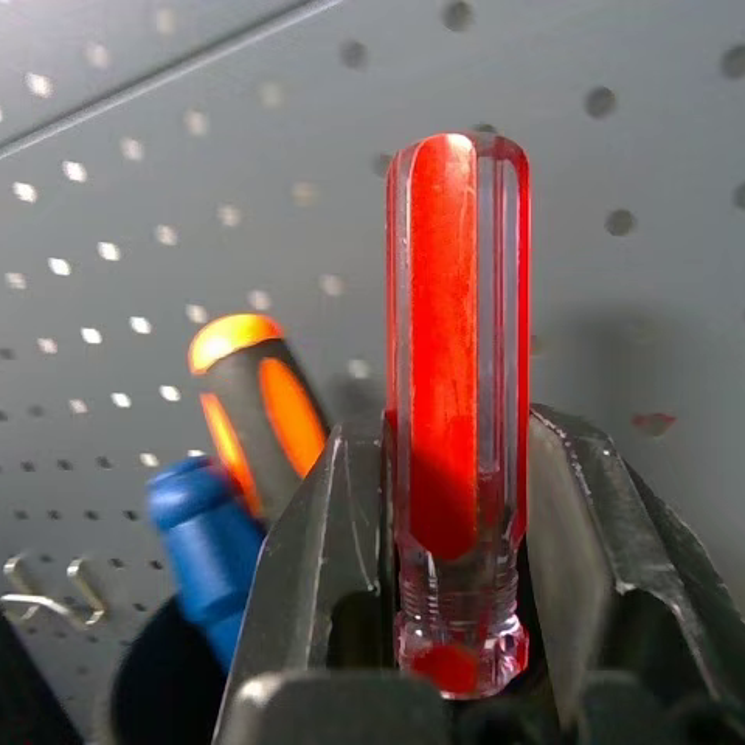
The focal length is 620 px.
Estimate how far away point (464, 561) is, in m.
0.09
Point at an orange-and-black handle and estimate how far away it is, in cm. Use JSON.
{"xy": [266, 418], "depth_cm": 14.0}
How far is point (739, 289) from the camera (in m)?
0.14
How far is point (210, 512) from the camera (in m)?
0.14
